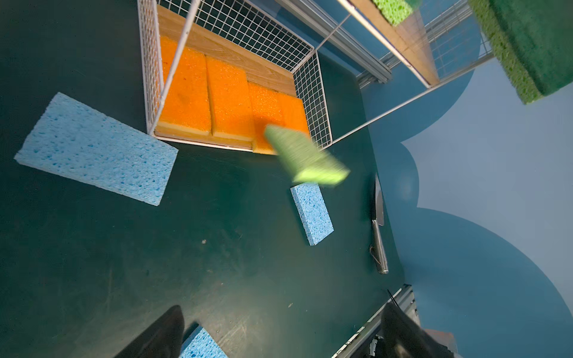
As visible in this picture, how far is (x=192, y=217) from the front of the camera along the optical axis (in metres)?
0.27

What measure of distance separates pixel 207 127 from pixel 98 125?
0.11 m

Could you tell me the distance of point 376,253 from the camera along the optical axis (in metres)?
0.55

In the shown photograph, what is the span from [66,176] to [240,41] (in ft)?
1.09

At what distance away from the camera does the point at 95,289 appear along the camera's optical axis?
0.662 feet

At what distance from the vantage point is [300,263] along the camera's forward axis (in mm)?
386

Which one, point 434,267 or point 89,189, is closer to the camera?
point 89,189

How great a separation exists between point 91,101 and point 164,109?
7.6cm

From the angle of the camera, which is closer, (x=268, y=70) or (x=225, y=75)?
(x=225, y=75)

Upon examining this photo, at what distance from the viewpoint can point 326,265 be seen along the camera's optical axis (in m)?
0.43

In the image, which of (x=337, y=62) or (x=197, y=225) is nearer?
(x=197, y=225)

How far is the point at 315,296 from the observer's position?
394 mm

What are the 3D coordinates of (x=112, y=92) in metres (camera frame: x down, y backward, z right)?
(-0.112, -0.243, -0.208)

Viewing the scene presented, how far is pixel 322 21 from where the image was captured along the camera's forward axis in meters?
0.44

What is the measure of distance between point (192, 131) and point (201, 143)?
2.8 cm

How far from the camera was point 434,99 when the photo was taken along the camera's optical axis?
1.985 ft

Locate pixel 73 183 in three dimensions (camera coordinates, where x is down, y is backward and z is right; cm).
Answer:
(-0.8, -20.8, -21.8)

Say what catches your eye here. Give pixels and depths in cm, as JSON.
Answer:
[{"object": "metal knife", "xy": [379, 236], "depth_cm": 56.4}]
